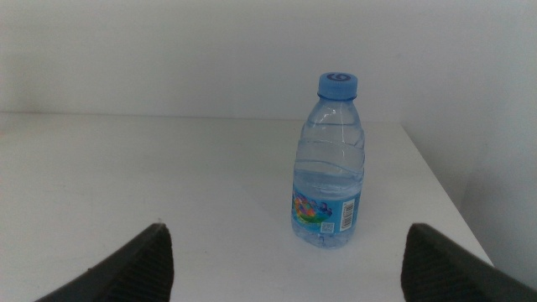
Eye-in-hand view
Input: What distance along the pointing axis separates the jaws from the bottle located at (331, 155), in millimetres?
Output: 205 mm forward.
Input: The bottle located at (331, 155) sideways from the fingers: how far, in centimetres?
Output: Roughly 4.7 cm to the right.
